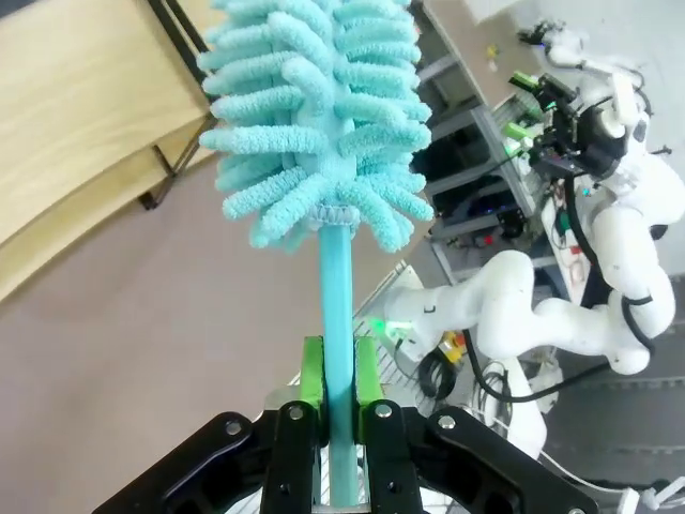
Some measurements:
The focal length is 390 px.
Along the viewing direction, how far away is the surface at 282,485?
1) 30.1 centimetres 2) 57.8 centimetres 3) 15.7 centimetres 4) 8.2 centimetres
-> 4) 8.2 centimetres
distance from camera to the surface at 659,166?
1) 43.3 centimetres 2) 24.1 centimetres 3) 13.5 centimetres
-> 1) 43.3 centimetres
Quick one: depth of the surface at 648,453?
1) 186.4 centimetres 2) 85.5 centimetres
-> 1) 186.4 centimetres
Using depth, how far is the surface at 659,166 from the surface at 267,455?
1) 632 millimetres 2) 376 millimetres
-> 1) 632 millimetres
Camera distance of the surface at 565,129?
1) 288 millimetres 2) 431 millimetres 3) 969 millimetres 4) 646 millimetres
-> 2) 431 millimetres
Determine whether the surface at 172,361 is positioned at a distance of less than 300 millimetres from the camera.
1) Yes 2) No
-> 2) No
